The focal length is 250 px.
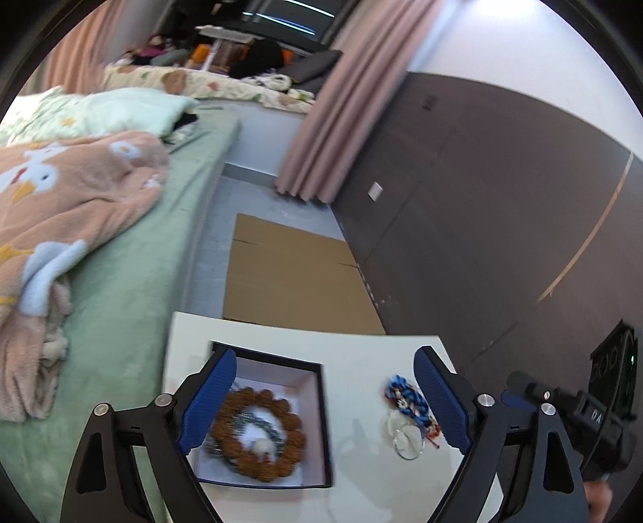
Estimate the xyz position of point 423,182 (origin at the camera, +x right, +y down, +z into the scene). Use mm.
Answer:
(446, -436, 983)

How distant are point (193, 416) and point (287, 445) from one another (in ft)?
0.503

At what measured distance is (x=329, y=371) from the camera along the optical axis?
0.934 feet

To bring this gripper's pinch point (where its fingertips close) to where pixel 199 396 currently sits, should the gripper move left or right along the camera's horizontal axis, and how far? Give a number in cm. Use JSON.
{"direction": "left", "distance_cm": 4.4}

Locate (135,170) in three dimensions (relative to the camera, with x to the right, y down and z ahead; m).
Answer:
(-0.360, -0.209, 0.337)

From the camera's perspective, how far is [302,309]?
952 mm

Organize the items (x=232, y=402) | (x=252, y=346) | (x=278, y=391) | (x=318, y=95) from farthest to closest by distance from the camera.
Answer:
(x=318, y=95)
(x=252, y=346)
(x=278, y=391)
(x=232, y=402)

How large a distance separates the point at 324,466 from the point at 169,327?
22.6 centimetres

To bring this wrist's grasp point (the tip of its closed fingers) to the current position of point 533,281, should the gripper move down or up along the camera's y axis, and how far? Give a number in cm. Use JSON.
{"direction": "up", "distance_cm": 3.0}

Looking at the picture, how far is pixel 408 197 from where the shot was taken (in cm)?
106.1

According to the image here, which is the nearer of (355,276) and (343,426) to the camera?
(343,426)

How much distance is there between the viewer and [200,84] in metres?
0.966

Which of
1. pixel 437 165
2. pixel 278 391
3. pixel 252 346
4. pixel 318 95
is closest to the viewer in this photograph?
pixel 278 391

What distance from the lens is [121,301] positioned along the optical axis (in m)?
0.214

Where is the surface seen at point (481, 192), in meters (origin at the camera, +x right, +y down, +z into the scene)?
(0.561, -0.311, 0.712)

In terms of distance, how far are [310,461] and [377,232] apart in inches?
46.08

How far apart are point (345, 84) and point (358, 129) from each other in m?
0.308

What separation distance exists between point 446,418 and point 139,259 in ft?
1.179

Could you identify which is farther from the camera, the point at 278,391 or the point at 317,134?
the point at 317,134

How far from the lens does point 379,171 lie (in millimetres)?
1288

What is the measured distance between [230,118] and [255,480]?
134.1 centimetres

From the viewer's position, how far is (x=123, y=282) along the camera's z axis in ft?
0.752

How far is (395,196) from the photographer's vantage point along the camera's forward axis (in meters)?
1.143

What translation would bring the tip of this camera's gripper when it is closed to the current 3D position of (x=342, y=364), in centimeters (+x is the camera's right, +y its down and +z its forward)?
(2.4, 7.1, 17.0)

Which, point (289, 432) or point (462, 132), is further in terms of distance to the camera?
point (462, 132)

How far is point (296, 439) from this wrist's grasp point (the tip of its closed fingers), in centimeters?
12.5

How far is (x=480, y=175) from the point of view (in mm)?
713
